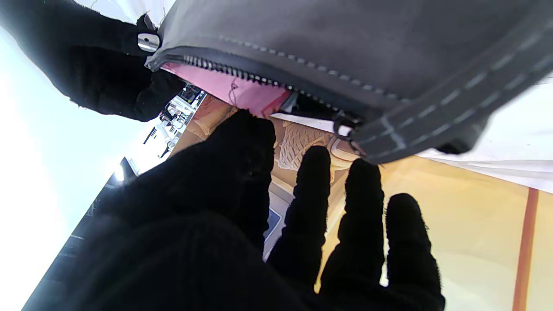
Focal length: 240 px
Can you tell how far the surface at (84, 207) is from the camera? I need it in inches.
I'd say 42 in.
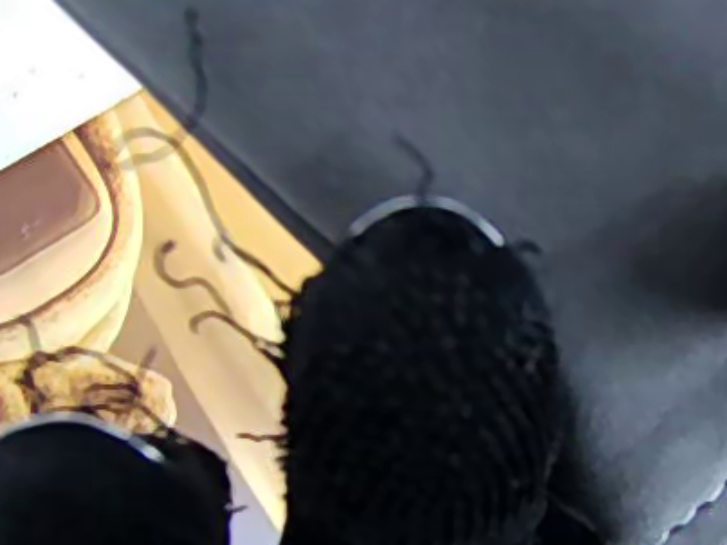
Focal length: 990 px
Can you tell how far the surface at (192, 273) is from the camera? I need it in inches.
I'd say 20 in.
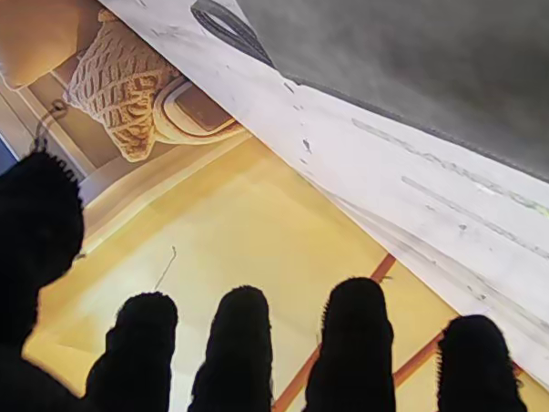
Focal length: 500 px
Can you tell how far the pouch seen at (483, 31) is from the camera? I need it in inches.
I'd say 8 in.
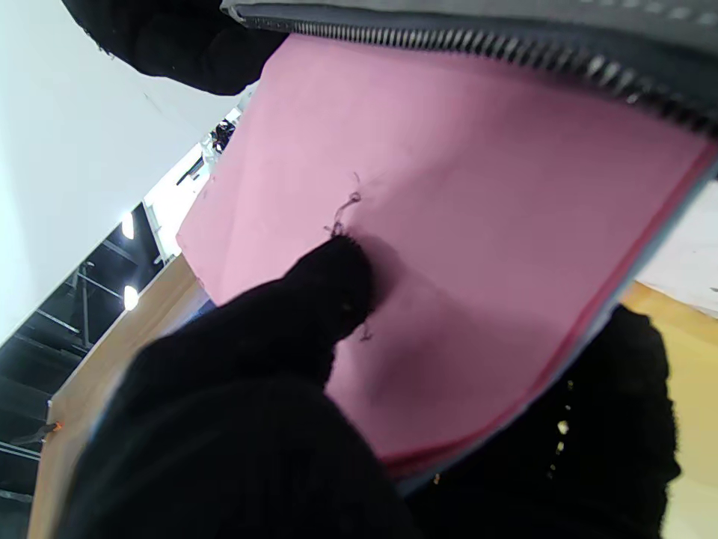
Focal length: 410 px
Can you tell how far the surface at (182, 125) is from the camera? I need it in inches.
I'd say 43 in.
